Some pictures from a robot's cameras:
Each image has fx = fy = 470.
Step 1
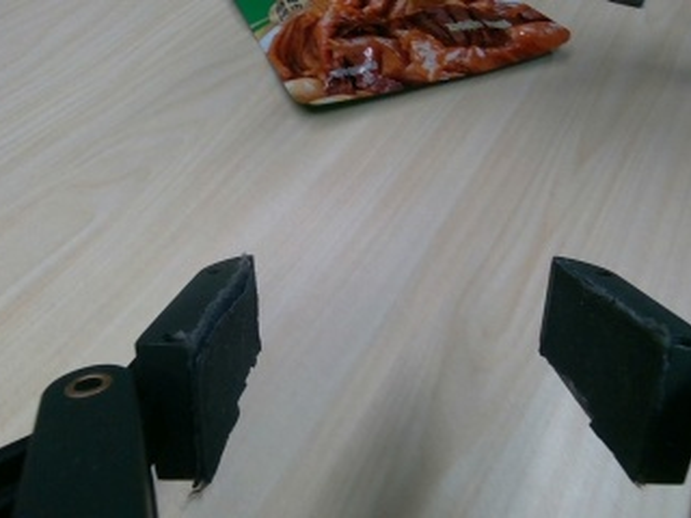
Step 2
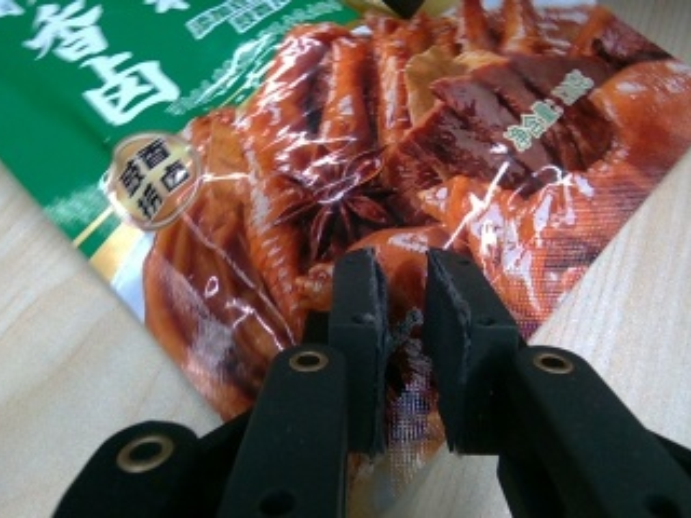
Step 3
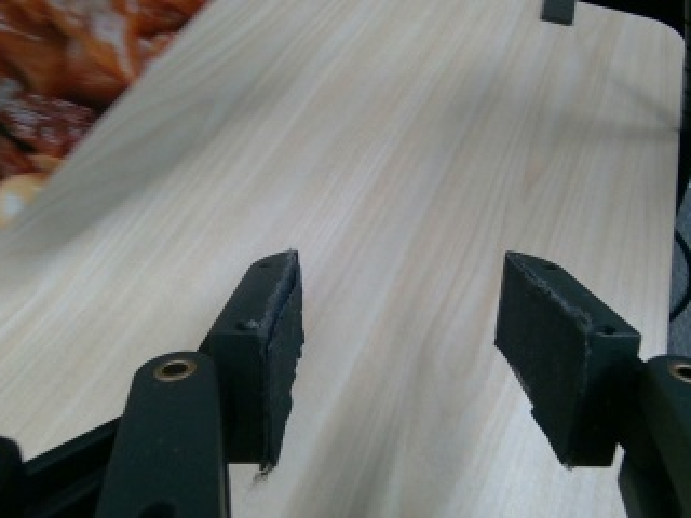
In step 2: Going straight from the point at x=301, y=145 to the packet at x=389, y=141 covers 2.3 cm.
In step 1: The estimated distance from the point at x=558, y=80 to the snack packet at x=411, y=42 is 8.1 cm.
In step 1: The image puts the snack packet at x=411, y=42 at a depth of 24.6 cm.
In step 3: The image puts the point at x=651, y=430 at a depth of 6.3 cm.
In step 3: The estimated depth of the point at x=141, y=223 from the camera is 20.3 cm.
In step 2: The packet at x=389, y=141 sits 12.0 cm from the camera.
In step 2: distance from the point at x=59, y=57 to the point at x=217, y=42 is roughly 4.5 cm
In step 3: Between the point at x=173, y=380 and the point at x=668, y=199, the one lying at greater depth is the point at x=668, y=199.
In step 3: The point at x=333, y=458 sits 14.9 cm from the camera.
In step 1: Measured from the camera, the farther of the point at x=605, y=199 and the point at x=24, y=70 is the point at x=24, y=70.
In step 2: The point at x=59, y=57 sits 13.3 cm from the camera.
